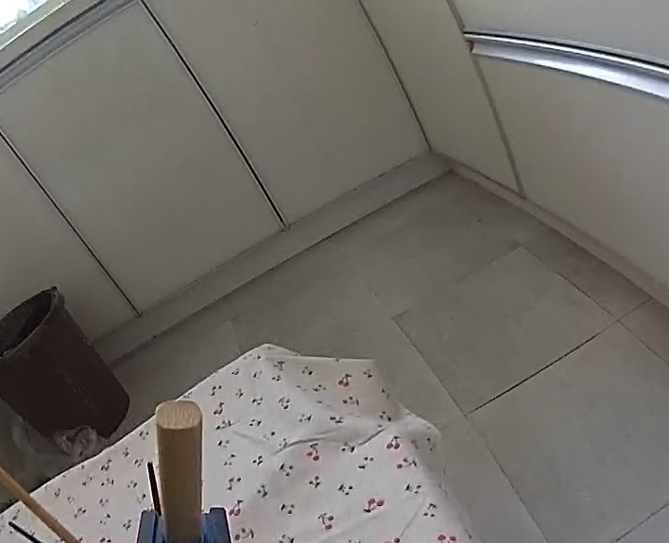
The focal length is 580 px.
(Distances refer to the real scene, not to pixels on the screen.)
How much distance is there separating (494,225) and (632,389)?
0.525m

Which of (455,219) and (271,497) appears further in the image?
(455,219)

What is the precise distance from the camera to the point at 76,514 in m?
0.560

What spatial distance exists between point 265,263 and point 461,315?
550 mm

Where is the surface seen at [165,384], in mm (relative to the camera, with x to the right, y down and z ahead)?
(-364, 244, 1208)

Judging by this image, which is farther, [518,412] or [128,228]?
[128,228]

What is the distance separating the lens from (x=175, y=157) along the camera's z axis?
121.5 cm

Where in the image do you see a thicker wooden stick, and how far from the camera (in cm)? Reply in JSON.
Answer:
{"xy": [180, 519], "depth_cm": 9.9}

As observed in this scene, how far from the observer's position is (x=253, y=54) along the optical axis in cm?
118.1

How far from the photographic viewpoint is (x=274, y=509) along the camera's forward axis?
1.554ft

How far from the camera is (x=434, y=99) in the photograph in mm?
1203

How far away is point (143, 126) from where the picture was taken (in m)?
1.166

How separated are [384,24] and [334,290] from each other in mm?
588

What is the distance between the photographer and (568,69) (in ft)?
2.298

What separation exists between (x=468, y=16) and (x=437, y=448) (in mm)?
668

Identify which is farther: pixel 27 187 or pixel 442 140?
pixel 442 140

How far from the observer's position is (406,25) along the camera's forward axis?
1076 mm

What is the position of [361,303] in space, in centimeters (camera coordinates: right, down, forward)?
(5.4, 6.2, 116.3)
